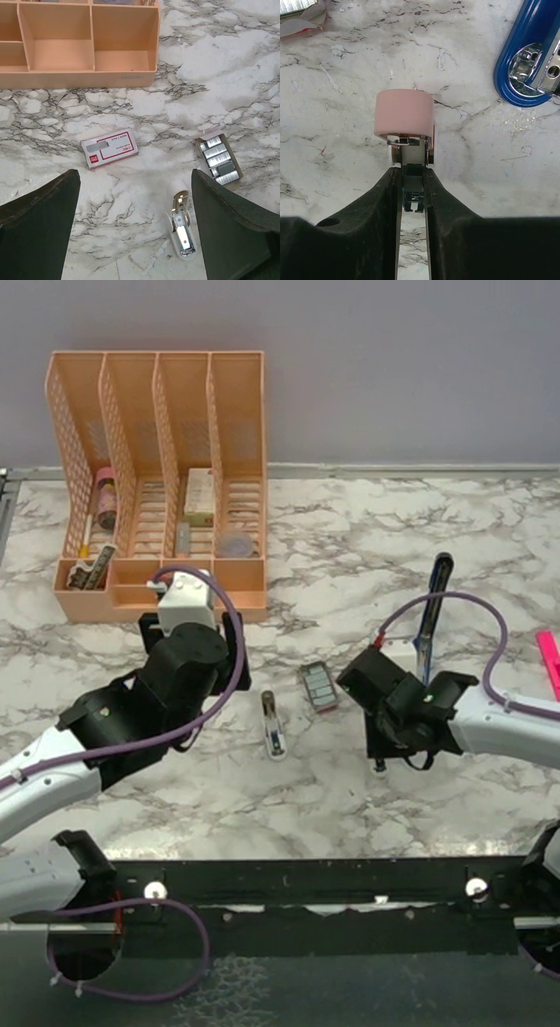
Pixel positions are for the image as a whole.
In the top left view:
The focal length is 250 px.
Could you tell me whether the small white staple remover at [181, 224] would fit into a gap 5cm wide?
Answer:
Yes.
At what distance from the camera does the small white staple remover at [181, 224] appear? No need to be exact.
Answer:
31cm.
